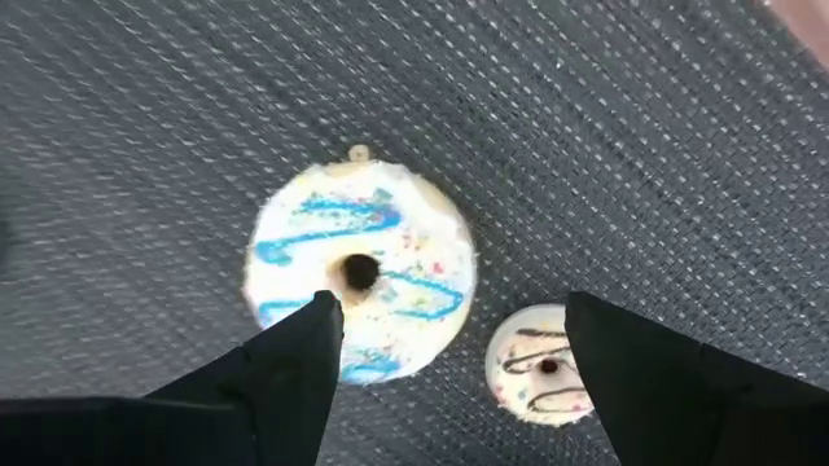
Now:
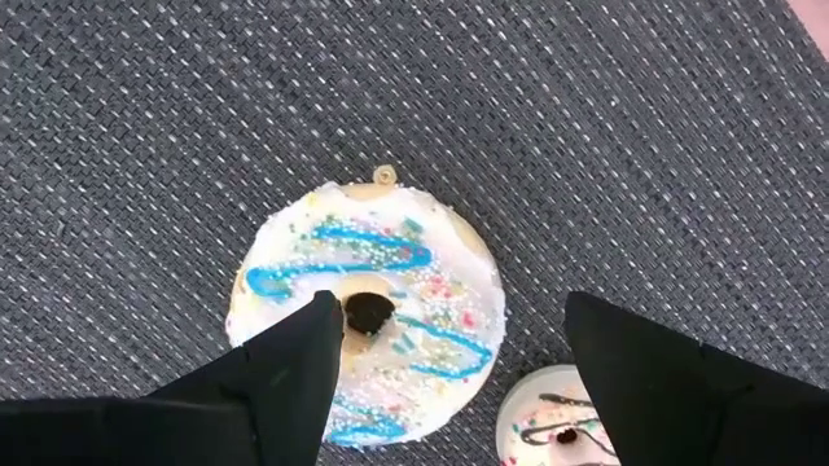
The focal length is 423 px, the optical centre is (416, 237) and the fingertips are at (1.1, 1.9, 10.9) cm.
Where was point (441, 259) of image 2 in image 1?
[409, 218]
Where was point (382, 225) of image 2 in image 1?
[356, 196]
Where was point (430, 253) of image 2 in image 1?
[399, 214]
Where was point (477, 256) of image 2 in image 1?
[440, 213]
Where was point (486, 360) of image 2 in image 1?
[458, 301]
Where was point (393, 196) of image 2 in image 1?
[365, 171]
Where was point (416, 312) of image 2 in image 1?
[394, 266]
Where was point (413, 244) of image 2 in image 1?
[384, 208]
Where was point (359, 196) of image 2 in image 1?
[338, 173]
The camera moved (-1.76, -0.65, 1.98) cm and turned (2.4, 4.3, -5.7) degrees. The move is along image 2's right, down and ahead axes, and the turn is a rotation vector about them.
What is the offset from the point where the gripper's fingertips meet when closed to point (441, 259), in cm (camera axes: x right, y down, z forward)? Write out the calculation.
In image 1: (409, 218)
Lens distortion: small
Corrected for the turn = (409, 218) rotated by (-2.4, -4.3, 5.7) degrees = (378, 233)
Parallax in x = 378 - 441 = -63 px
Pixels from centre = 378 - 416 = -38 px
Depth = (focal length * move right - pixels from centre * move ahead) / parallax = (423 * (-1.76) - (-38) * 1.98) / (-63) = (-744.48 - (-75.24)) / (-63) = -669.24 / (-63) = 10.6 cm
Right of the camera = (x - centre x) * depth / focal length = (441 - 416) * 10.6 / 423 = 0.6 cm
Down from the camera = (y - centre y) * depth / focal length = (259 - 237) * 10.6 / 423 = 0.6 cm
Offset = (right, down, depth) - fingertips = (0.6, 0.6, 10.6) - (1.1, 1.9, 10.9) = (-0.5, -1.3, -0.3) cm
Between the fingers? maybe
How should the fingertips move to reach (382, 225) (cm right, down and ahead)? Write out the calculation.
In image 1: (356, 196)
Lens distortion: small
Corrected for the turn = (356, 196) rotated by (-2.4, -4.3, 5.7) degrees = (327, 206)
Parallax in x = 327 - 382 = -55 px
Pixels from centre = 327 - 416 = -89 px
Depth = (focal length * move right - pixels from centre * move ahead) / parallax = (423 * (-1.76) - (-89) * 1.98) / (-55) = (-744.48 - (-176.22)) / (-55) = -568.26 / (-55) = 10.3 cm
Right of the camera = (x - centre x) * depth / focal length = (382 - 416) * 10.3 / 423 = -0.8 cm
Down from the camera = (y - centre y) * depth / focal length = (225 - 237) * 10.3 / 423 = -0.3 cm
Offset = (right, down, depth) - fingertips = (-0.8, -0.3, 10.3) - (1.1, 1.9, 10.9) = (-1.9, -2.2, -0.6) cm
Between the fingers? no
